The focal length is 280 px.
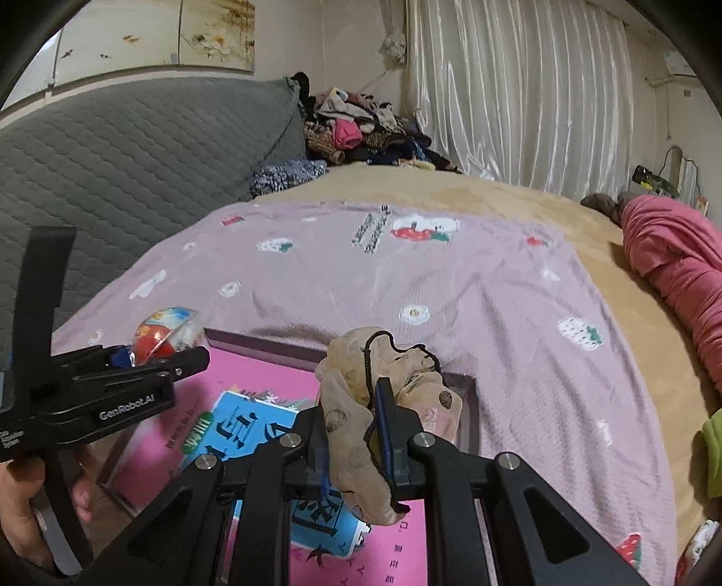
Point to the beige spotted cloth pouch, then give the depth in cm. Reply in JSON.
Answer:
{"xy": [361, 405], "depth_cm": 10.2}

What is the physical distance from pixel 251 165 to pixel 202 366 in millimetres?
1083

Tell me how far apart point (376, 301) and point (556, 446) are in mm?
269

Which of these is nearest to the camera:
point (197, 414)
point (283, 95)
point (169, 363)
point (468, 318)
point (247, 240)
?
point (169, 363)

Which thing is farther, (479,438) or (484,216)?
(484,216)

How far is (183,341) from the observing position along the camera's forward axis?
0.569 feet

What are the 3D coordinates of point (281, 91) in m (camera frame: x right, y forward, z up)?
(-0.420, 1.098, 1.217)

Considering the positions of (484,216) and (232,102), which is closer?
(484,216)

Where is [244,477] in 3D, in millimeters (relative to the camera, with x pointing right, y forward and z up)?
(-32, 63, -45)

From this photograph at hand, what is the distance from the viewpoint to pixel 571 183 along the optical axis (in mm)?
1710

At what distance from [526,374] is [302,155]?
1.53 metres

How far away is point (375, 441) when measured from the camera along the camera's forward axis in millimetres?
90

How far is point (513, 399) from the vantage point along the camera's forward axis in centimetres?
23.2

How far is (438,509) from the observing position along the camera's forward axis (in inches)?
1.92

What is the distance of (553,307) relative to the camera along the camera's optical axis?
0.33 m

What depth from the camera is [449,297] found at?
13.79 inches

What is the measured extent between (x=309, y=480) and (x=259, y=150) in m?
1.28

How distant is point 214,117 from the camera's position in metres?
0.74
